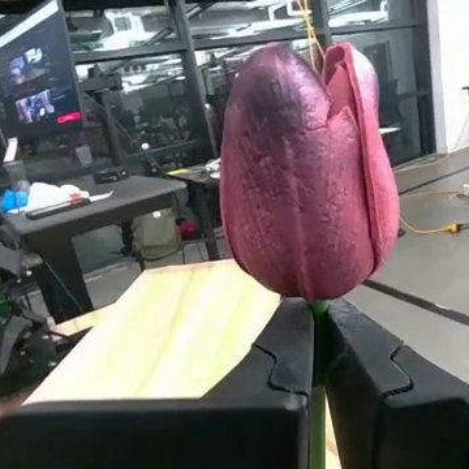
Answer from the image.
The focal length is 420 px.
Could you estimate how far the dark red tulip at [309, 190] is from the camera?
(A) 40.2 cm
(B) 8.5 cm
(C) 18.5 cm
B
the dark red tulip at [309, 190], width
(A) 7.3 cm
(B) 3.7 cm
B
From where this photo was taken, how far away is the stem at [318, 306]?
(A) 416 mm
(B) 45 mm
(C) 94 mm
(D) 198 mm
C
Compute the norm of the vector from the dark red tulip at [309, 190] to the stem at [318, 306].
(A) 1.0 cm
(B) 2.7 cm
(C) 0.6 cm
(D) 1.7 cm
B
